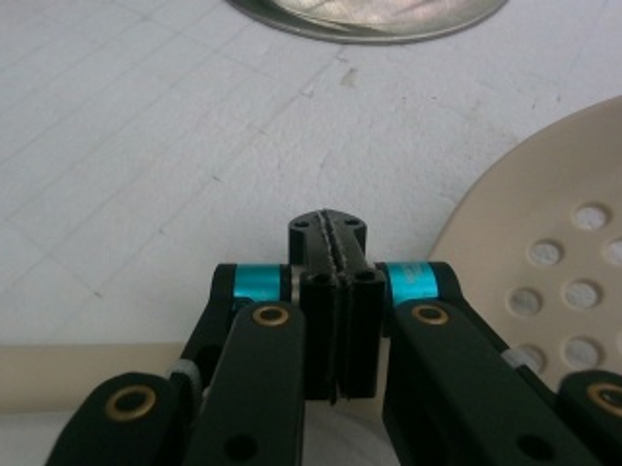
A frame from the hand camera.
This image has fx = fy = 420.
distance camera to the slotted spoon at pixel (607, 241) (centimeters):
9.4
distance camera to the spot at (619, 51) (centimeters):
17.0
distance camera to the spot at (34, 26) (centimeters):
16.3
